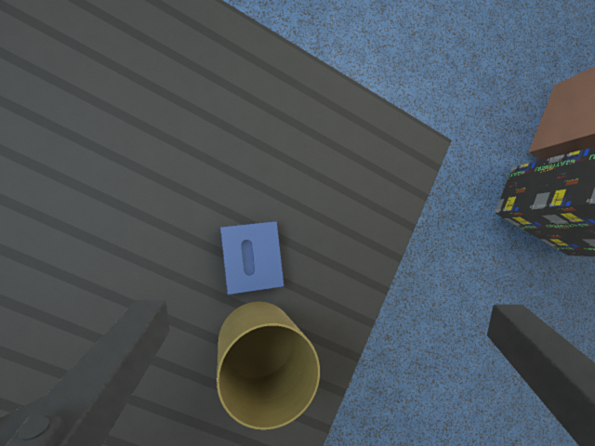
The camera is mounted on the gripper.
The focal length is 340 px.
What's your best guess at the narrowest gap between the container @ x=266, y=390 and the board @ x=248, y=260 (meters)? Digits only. 0.016
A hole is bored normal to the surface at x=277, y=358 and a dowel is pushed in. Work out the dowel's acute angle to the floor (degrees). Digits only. 90
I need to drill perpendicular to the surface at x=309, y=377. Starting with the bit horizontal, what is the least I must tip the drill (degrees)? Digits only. 0
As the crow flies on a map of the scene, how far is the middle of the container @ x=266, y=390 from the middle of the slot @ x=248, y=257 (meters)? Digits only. 0.100
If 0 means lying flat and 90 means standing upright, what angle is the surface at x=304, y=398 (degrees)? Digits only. 89
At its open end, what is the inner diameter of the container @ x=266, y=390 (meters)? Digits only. 0.088
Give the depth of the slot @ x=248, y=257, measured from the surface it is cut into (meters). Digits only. 0.006
